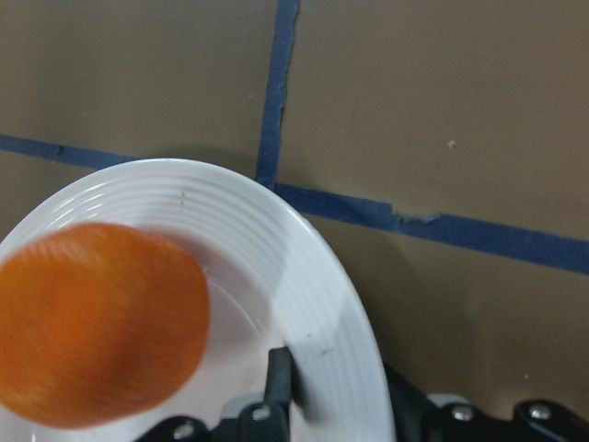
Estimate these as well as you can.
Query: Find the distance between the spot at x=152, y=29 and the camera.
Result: About 7.9 inches.
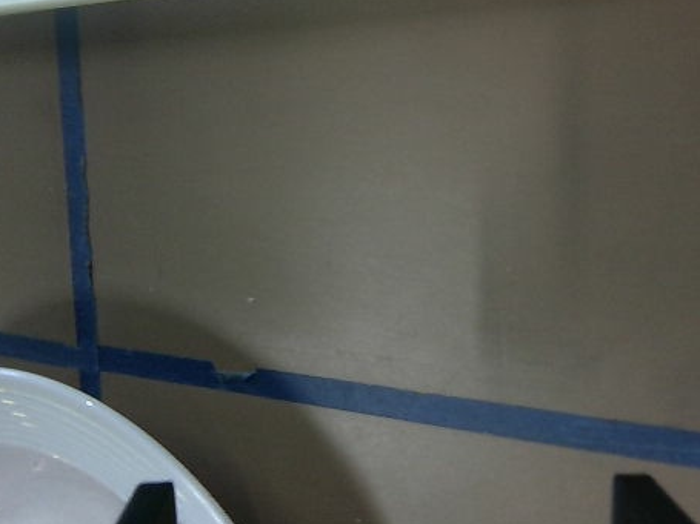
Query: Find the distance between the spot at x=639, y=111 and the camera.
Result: About 6.9 inches.
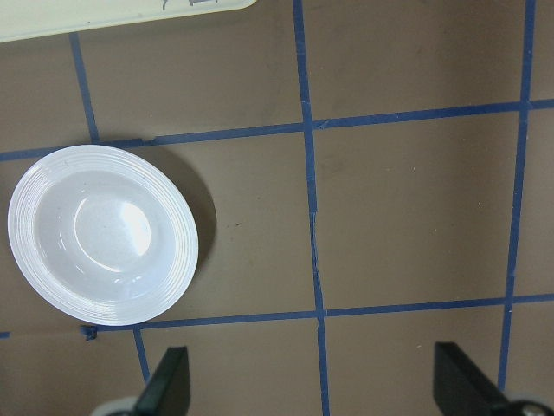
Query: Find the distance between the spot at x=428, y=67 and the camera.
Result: About 16.9 inches.
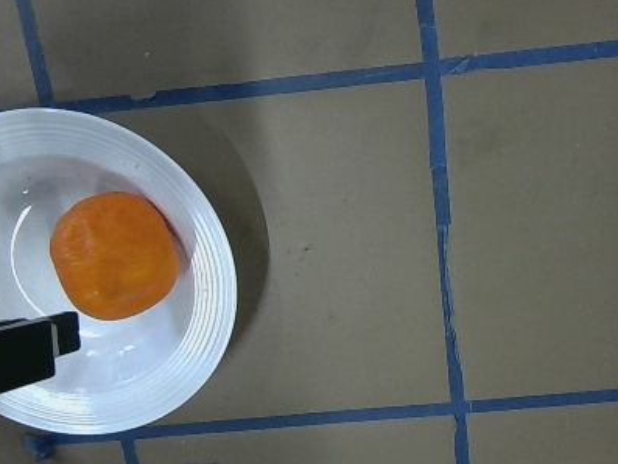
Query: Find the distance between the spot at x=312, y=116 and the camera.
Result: About 18.1 inches.
